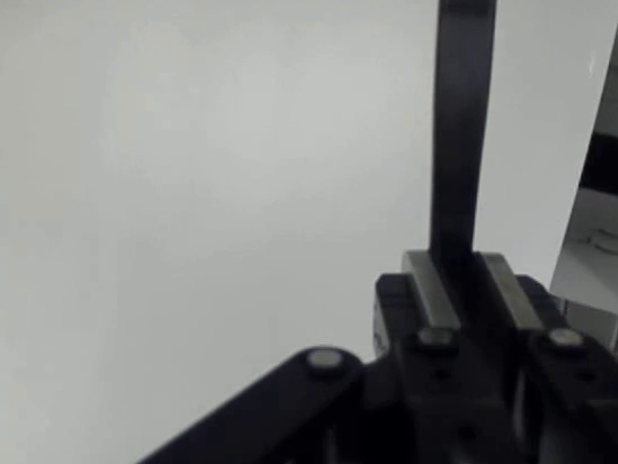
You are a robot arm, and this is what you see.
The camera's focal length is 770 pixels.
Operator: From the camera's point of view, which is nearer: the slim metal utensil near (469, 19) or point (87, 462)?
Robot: The slim metal utensil near (469, 19).
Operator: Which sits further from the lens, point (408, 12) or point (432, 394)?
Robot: Point (408, 12).
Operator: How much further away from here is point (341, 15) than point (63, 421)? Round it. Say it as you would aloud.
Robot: Seven centimetres.
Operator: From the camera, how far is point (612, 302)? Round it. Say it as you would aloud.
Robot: Two hundred ninety-four centimetres.
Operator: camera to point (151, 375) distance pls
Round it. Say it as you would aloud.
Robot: Twenty-two centimetres.
